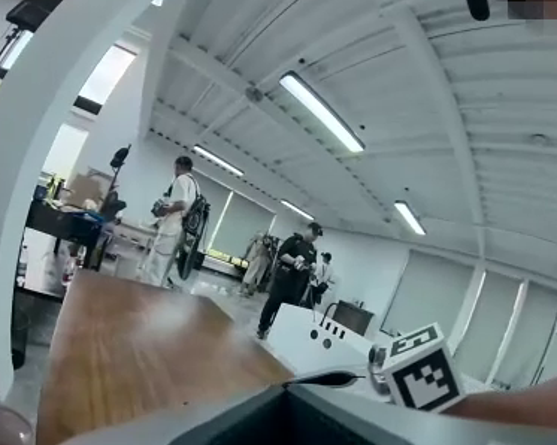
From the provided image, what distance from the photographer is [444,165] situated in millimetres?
2476

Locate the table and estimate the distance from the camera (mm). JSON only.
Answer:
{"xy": [135, 347], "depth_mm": 398}

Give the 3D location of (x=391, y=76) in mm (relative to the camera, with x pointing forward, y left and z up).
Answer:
(1803, -996, 1348)

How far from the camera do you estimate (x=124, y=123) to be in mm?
4476

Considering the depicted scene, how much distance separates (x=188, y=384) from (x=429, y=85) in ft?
7.476

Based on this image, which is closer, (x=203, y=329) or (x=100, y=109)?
(x=203, y=329)

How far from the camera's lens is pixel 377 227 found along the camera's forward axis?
4633 millimetres

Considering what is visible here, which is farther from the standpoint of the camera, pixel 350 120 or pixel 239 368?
pixel 350 120

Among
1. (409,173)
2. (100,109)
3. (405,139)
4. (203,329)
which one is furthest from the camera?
(100,109)

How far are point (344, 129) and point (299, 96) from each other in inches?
22.29

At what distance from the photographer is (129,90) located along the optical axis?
14.383 ft

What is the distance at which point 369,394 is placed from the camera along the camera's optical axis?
18.2cm

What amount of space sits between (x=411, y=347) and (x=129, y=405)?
0.409 metres

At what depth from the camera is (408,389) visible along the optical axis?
0.532 ft

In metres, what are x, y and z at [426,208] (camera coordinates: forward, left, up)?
(3.619, -2.596, 0.335)

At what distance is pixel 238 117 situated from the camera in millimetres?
3430

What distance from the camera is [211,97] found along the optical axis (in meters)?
3.137

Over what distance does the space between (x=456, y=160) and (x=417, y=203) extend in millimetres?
1437
